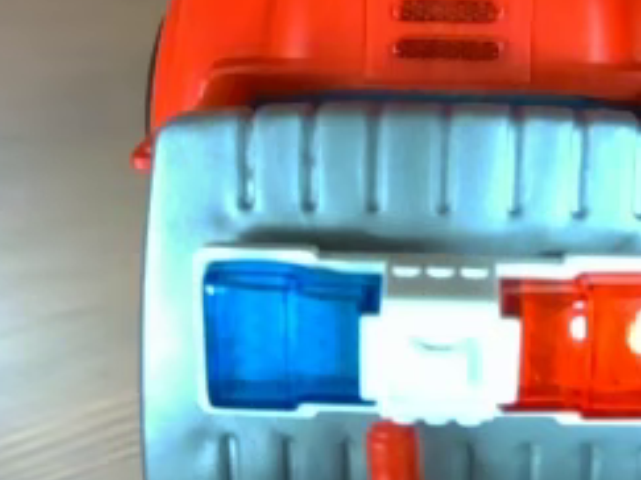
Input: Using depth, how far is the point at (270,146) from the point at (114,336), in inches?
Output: Around 6.8 in, point to point.
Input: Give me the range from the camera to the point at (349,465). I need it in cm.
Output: Close to 6.3 cm.
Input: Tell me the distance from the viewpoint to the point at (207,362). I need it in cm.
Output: Depth: 6.4 cm.
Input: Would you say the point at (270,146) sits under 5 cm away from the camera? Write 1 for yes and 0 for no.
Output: 0
